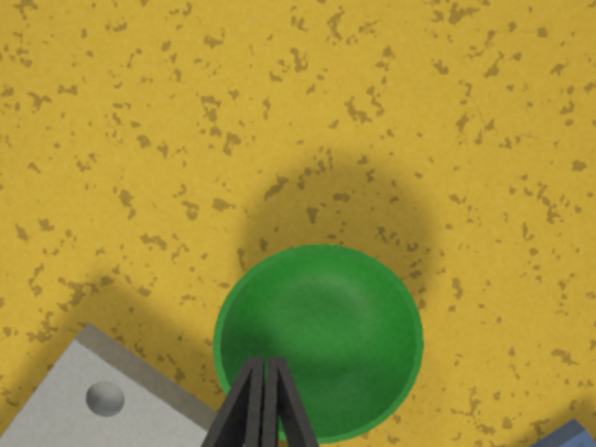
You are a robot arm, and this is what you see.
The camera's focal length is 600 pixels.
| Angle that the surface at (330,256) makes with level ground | 60 degrees |
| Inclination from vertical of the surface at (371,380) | 40 degrees |
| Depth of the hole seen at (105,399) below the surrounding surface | 5 mm |
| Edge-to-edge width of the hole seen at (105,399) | 16 mm |
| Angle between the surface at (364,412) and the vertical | 23 degrees |
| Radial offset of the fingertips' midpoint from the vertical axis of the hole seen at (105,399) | 83 mm |
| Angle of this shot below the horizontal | 81 degrees |
